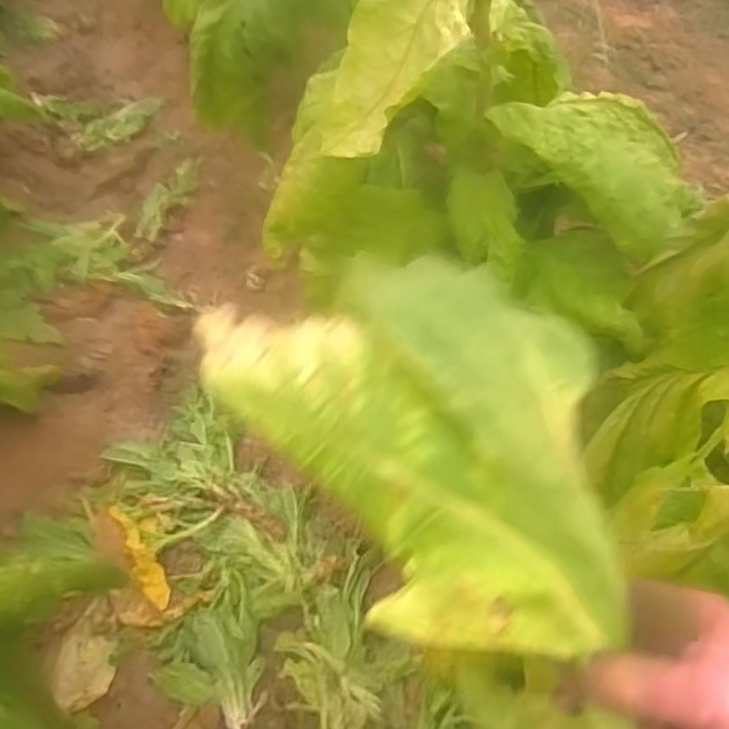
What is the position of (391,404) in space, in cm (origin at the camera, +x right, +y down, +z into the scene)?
(1.9, 2.3, 38.8)

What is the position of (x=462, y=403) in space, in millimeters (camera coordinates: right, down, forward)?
(50, 19, 323)

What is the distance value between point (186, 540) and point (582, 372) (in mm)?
1283

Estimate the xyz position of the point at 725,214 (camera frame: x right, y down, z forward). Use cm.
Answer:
(36.3, -15.1, 62.1)

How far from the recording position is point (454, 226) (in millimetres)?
962

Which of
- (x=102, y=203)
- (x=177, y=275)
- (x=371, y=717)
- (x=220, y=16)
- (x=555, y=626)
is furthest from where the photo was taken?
(x=102, y=203)

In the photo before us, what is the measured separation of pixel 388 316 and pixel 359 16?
24.95 inches

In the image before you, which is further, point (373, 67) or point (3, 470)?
point (3, 470)

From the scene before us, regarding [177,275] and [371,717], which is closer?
[371,717]

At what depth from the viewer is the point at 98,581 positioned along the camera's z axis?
106.3 centimetres

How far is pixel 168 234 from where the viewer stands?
2.10m

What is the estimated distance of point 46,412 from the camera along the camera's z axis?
159.0cm

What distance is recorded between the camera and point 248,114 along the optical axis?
5.115 feet

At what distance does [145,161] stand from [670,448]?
2.27m

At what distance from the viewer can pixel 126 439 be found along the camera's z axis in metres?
1.69

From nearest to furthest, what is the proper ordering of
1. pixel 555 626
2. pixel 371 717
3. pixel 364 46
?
pixel 555 626 → pixel 364 46 → pixel 371 717

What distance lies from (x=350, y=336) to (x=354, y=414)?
51 millimetres

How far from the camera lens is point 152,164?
8.131 feet

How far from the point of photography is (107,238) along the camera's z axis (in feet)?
6.97

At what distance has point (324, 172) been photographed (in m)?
0.90

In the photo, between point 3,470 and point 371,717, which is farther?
point 3,470

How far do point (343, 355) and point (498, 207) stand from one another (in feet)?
1.94

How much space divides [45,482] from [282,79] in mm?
998
